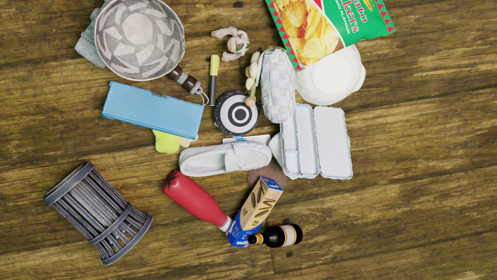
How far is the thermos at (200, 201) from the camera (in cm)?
98.5
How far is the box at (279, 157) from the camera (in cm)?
97.6
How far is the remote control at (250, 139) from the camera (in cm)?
96.9
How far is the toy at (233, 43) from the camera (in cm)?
84.1
